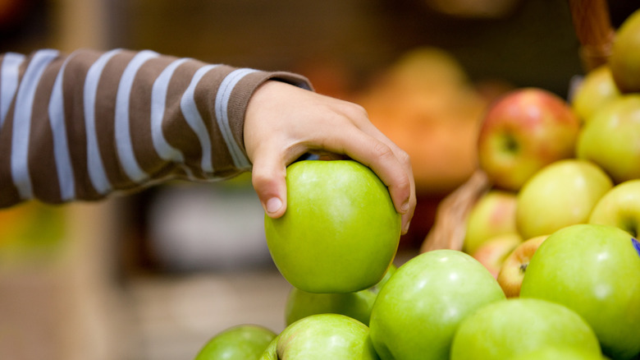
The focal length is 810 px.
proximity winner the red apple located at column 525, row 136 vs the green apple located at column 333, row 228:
green apple
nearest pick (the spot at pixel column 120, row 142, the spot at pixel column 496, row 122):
spot at pixel column 120, row 142
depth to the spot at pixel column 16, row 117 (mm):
547
